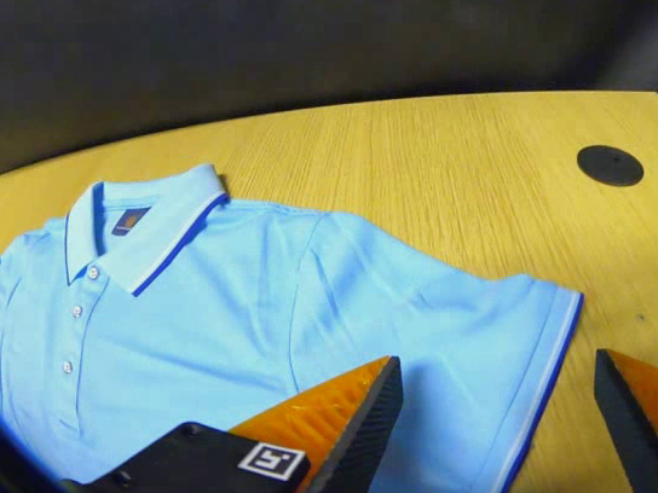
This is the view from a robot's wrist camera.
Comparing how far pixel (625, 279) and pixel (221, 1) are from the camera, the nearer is pixel (625, 279).
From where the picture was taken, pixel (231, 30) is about 30 cm away.
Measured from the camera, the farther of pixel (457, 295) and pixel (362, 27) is pixel (362, 27).
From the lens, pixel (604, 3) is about 23 cm away.
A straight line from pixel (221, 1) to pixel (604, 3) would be 37 cm long.
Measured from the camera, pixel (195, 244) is 25 cm away.
